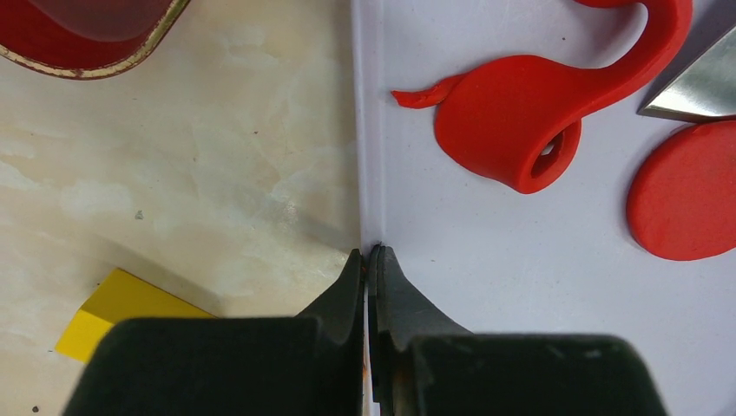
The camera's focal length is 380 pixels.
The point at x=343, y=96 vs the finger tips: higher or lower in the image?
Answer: higher
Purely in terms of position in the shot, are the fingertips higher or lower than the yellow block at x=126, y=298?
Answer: higher
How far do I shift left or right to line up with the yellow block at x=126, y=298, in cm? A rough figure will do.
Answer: 9 centimeters left
